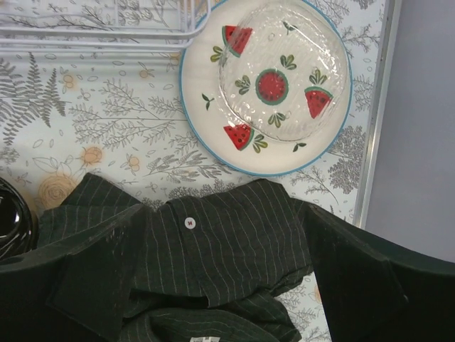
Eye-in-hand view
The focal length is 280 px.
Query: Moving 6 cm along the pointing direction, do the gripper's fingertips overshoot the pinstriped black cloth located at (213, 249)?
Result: Yes
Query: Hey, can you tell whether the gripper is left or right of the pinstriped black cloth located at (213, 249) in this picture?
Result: right
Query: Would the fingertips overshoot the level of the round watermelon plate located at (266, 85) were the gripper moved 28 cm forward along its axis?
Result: Yes
